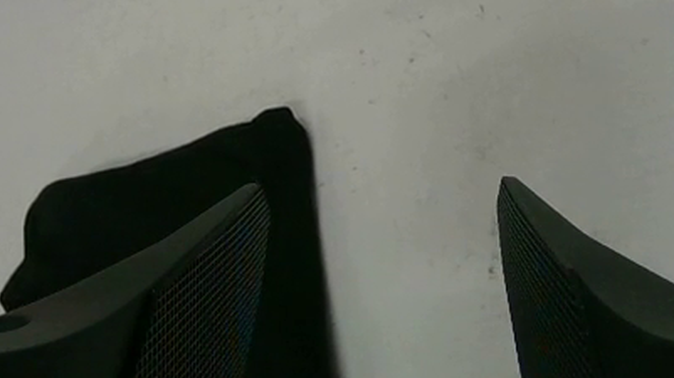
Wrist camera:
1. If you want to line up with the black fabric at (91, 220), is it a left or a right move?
Left
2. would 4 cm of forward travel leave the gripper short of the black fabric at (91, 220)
Yes
